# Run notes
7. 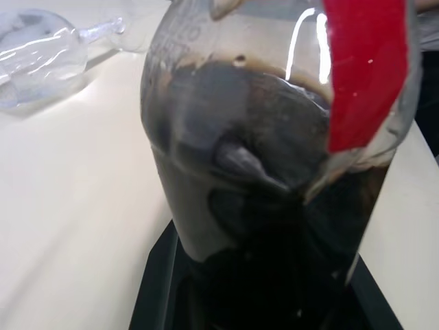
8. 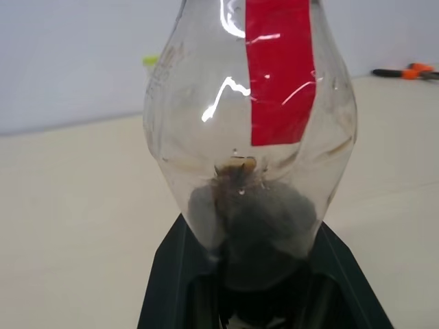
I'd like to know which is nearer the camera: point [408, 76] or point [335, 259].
point [335, 259]
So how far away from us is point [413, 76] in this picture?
23.5 in
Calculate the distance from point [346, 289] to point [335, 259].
0.3 in
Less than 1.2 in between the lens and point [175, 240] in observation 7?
nope
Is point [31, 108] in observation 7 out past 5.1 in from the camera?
yep
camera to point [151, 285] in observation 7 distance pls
2.4 in
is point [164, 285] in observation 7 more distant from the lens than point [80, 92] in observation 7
nope
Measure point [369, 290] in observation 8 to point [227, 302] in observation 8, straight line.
1.3 in
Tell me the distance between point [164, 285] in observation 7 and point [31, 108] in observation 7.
9.7 in
